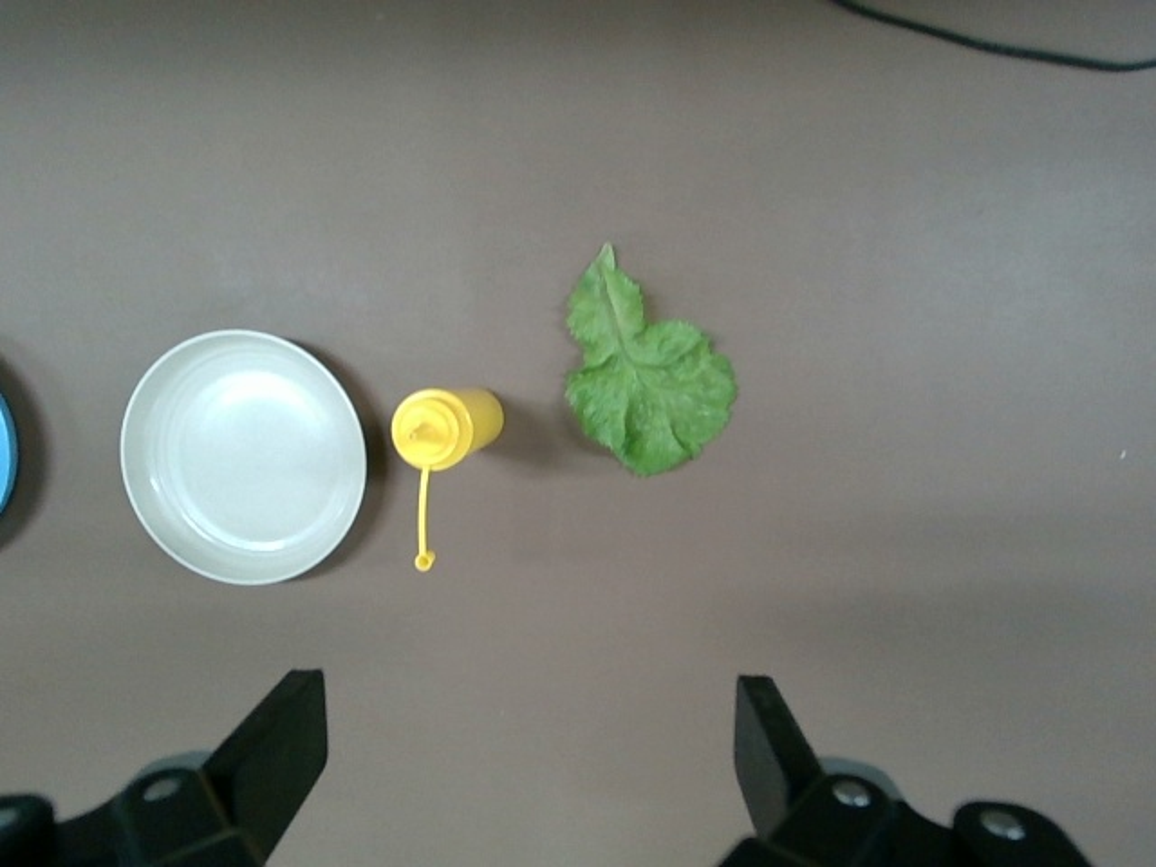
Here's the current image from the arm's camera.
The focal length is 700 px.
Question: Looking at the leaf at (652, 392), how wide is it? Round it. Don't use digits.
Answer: fourteen centimetres

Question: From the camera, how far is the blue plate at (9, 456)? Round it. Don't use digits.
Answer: fifty-five centimetres

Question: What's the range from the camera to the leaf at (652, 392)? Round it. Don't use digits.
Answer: fifty-two centimetres

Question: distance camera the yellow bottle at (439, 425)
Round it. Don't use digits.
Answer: forty centimetres

